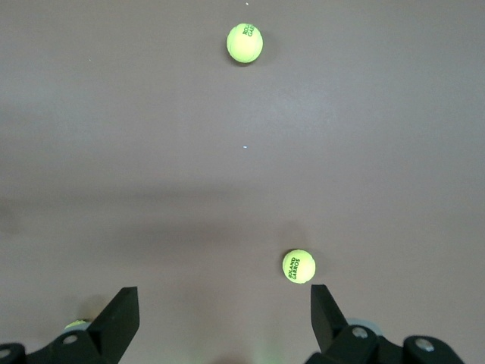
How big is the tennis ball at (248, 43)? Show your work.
True size ≈ 6.7 cm
Edge pixels: (226, 43), (262, 43)
Size in pixels = 262 − 226 = 36 px
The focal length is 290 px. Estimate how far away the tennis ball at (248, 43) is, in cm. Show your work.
Distance from the camera = focal length × true size ÷ size in pixels = 290 × 6.7 ÷ 36 = 54.0 cm
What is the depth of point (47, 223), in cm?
65.5
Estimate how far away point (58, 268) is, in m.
0.671
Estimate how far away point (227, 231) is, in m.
0.651
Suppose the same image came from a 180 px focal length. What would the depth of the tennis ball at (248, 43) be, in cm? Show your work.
Distance from the camera = focal length × true size ÷ size in pixels = 180 × 6.7 ÷ 36 = 33.5 cm
